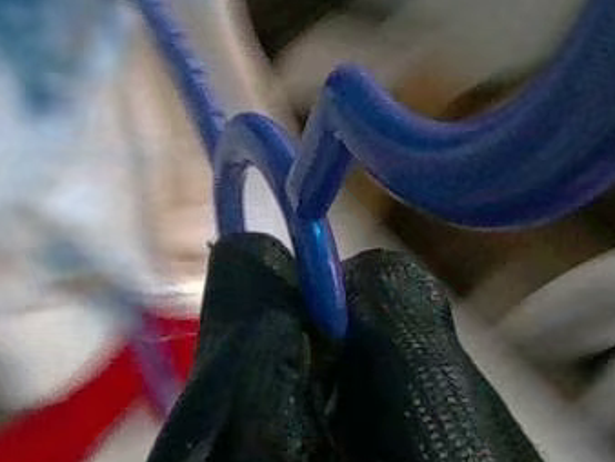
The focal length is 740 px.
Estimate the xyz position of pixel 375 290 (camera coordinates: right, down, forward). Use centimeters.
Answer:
(0.7, 0.6, 8.0)

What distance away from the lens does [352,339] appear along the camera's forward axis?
7.6 cm

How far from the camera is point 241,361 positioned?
6.8 cm

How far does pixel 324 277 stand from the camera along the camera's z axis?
8.1 cm

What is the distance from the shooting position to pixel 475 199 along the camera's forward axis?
60 mm

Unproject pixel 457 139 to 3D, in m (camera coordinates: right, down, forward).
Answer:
(0.012, -0.008, 0.061)

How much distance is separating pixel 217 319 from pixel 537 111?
3.7 centimetres

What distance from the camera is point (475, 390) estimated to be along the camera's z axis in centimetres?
6.8

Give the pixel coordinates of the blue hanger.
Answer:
(550, 130)

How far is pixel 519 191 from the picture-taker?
0.06m

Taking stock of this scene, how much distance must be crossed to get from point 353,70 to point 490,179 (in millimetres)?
22

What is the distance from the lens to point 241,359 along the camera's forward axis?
68 mm

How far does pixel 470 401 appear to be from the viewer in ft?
0.22
